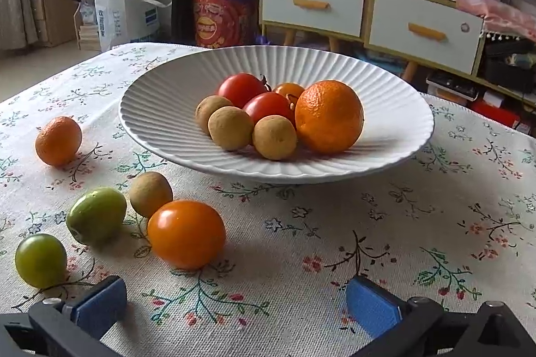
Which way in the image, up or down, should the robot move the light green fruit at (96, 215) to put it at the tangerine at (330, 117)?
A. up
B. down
A

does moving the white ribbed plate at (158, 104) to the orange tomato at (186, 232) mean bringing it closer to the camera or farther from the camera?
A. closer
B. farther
A

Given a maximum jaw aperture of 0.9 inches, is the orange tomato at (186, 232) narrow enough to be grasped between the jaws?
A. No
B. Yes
A

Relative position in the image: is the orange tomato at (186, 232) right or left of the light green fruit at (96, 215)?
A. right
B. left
A

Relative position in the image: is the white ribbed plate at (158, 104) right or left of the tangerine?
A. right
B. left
B

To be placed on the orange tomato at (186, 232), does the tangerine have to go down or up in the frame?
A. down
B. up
A

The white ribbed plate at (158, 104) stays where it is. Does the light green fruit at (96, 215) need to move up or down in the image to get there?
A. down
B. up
B

